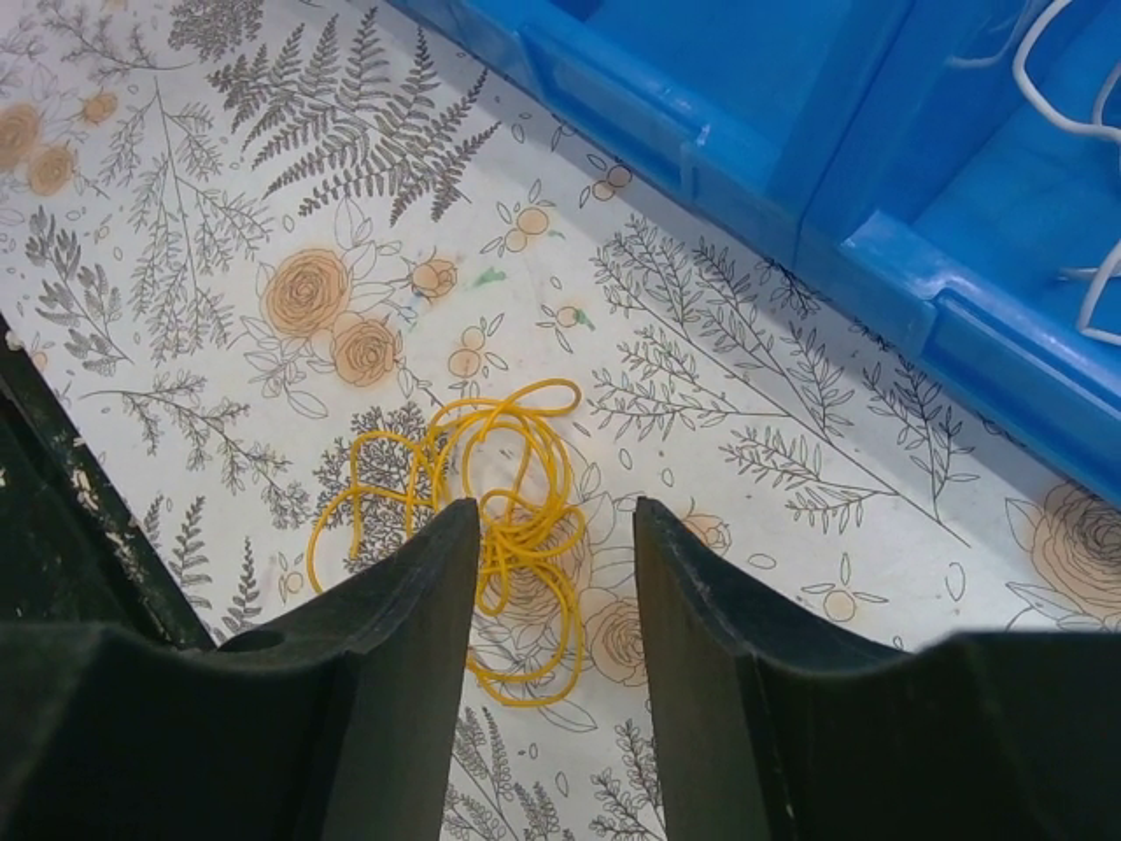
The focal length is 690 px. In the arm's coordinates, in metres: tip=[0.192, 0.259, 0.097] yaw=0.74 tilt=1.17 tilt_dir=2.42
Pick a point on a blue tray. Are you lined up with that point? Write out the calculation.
Blue tray: pixel (862, 139)
Spot straight below the gripper: (620, 555)
Offset right in the image ≈ 0.071 m
Offset up in the image ≈ 0.084 m
Image right, in the arm's axes = (cos(yaw), sin(yaw)) = (cos(0.74), sin(0.74)) = (0.738, 0.674)
Image up, in the arm's axes = (-sin(yaw), cos(yaw)) = (-0.674, 0.738)
Move = offset right · image right + offset up · image up = 0.071 · (0.738, 0.674) + 0.084 · (-0.674, 0.738) = (-0.004, 0.110) m
Target = tip + move = (0.192, 0.259) + (-0.004, 0.110) = (0.188, 0.369) m
Distance to move = √((-0.004)² + 0.110²) = 0.110 m
Lined up (within 0.02 m)? 0.110 ≥ 0.02, so no
